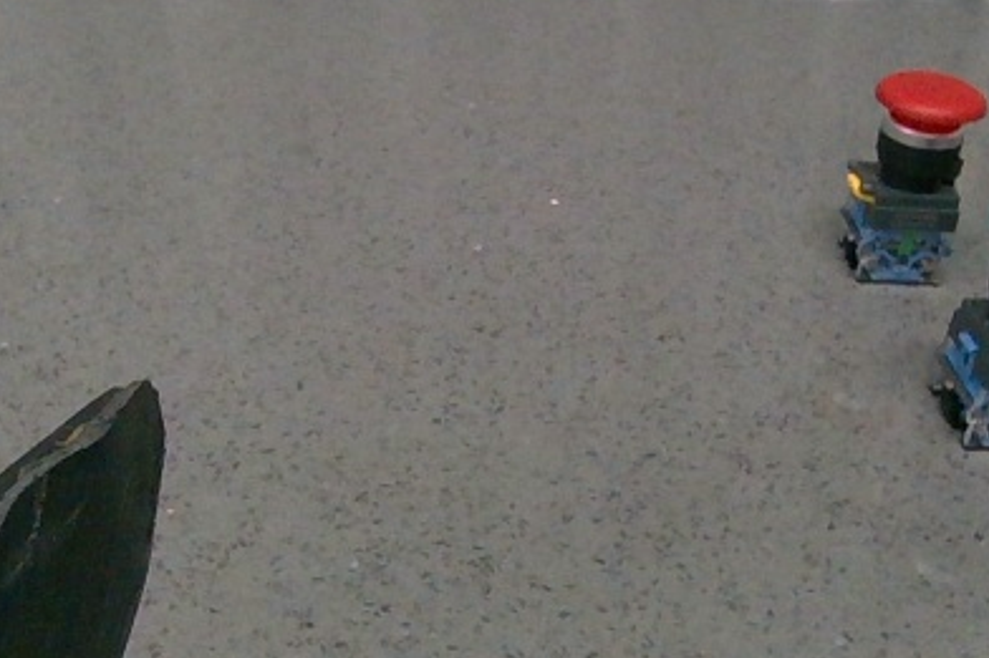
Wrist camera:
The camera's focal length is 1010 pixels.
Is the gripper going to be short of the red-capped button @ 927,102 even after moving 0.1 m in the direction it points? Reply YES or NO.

YES

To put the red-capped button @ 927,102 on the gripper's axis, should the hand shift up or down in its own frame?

down

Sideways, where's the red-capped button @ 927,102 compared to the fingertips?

right 0.15 m

